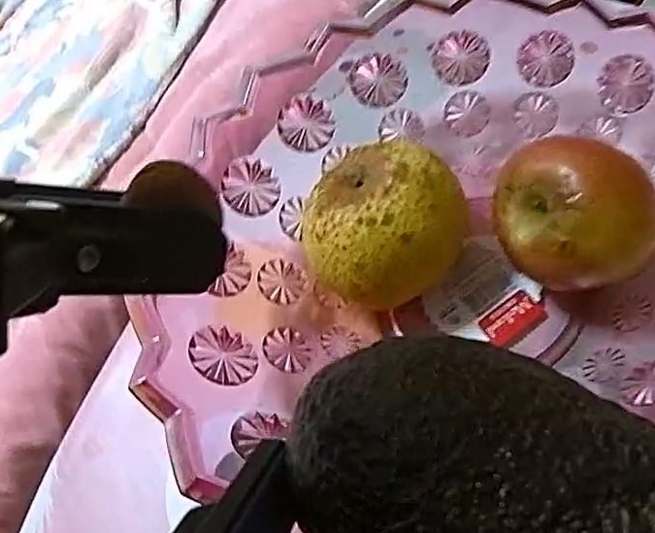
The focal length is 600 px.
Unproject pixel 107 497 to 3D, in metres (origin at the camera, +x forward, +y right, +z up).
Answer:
(0.275, -0.119, -0.113)

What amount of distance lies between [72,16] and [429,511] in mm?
1025

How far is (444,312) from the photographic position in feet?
0.845

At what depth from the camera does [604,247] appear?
0.200 m

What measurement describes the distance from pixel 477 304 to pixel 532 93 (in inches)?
4.38

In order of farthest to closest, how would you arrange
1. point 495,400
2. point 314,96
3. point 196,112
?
1. point 196,112
2. point 314,96
3. point 495,400

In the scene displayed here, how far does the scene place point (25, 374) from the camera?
526 mm

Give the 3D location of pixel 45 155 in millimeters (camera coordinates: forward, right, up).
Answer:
(674, -360, 134)

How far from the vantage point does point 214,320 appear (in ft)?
0.805

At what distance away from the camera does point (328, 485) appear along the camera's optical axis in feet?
0.331

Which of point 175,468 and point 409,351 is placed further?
point 175,468

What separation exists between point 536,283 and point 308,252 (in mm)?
95

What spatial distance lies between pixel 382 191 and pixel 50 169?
56.2cm

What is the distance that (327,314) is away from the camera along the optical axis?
26.9 cm

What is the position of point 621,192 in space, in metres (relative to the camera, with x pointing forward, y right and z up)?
(0.198, 0.107, 0.028)

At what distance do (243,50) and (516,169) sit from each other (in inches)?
19.89

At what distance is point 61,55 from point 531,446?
0.918 m

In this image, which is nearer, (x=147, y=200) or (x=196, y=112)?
(x=147, y=200)

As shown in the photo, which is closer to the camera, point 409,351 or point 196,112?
point 409,351

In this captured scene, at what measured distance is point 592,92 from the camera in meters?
0.256

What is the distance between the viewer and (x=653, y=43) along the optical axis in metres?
0.230

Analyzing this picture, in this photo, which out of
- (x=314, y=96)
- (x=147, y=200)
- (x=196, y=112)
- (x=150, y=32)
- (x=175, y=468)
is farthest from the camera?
(x=150, y=32)

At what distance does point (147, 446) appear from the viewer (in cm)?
28.1
